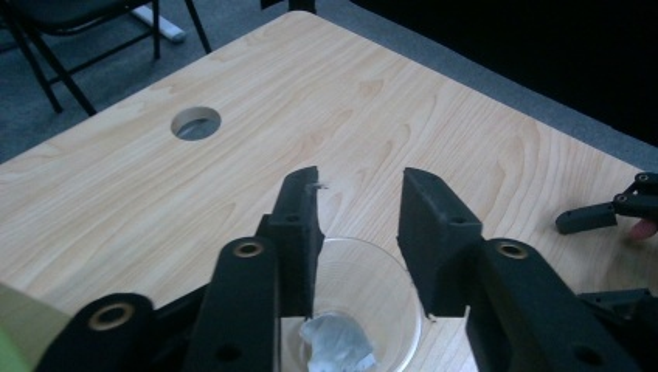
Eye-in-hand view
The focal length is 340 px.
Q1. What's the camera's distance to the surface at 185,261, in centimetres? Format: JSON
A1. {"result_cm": 25.8}

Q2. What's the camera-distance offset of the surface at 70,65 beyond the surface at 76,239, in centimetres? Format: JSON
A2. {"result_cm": 108.8}

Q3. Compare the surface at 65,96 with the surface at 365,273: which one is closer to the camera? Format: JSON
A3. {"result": "surface at 365,273"}

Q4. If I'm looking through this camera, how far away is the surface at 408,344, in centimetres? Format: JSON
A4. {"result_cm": 14.7}

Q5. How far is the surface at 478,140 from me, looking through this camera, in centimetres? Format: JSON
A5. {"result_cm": 34.9}

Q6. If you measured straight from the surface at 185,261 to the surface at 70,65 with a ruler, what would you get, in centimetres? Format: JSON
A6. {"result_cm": 153.8}

